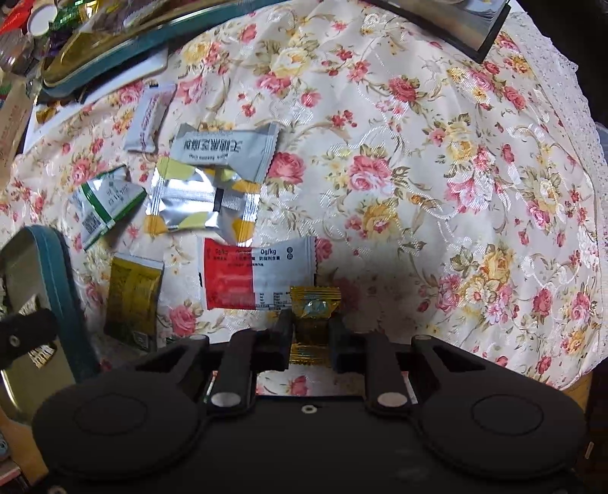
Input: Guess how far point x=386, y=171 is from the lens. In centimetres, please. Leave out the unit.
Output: 17.2
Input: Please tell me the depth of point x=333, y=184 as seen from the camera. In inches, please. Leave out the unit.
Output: 6.8
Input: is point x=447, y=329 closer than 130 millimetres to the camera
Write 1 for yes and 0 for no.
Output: 0
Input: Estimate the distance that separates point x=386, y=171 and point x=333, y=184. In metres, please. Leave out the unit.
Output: 0.035
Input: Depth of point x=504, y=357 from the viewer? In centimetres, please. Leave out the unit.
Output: 16.2
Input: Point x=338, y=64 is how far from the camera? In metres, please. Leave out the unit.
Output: 0.170
